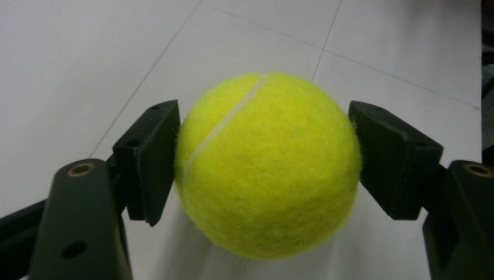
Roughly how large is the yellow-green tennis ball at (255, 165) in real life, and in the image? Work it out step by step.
Actual size: about 6.7 cm
Endpoints: (176, 165), (360, 165)
Size in pixels = 360 - 176 = 184 px
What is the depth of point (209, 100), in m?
0.09
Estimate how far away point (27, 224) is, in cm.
6.5
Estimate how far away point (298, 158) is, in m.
0.08
